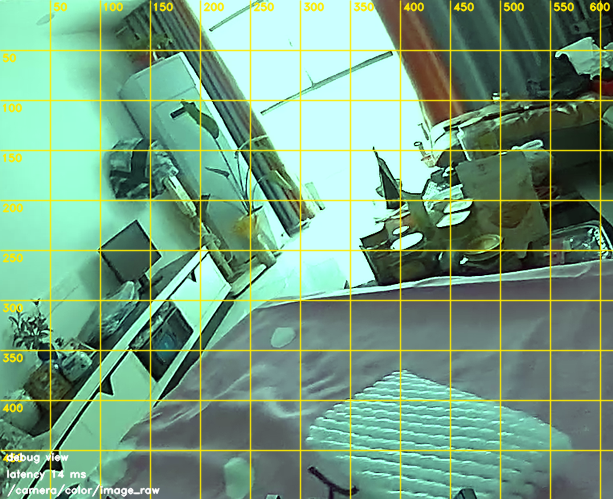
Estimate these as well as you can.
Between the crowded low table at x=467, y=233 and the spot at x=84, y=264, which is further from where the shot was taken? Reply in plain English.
I think the spot at x=84, y=264.
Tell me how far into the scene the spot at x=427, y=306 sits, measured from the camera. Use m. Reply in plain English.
0.33 metres, roughly.
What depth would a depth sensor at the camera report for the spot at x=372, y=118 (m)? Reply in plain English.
3.71 metres or so.
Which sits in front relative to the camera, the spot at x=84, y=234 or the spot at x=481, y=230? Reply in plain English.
The spot at x=481, y=230 is closer.
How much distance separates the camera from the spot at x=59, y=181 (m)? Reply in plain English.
It's roughly 2.60 metres from the lens.
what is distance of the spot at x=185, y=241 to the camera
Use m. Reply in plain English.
Approximately 3.36 metres.
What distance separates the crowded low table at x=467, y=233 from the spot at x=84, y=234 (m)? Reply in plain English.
It comes to 2.29 metres.
